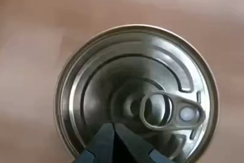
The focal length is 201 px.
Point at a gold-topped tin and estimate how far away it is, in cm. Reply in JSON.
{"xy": [137, 97], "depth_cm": 14.2}
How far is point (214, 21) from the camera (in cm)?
14.0
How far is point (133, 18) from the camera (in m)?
0.145
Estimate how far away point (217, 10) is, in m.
0.139
